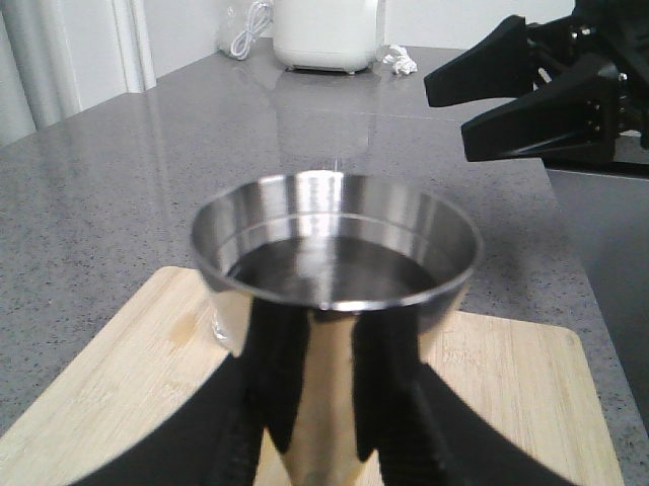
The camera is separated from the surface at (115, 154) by 58.5 cm.
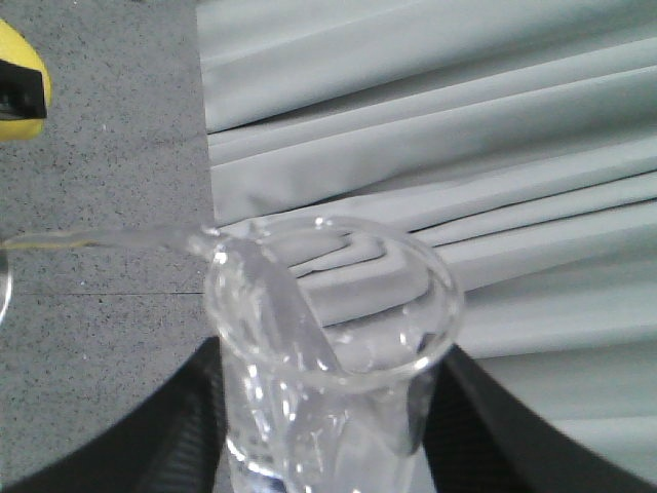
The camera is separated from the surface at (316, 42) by 62.5 cm.
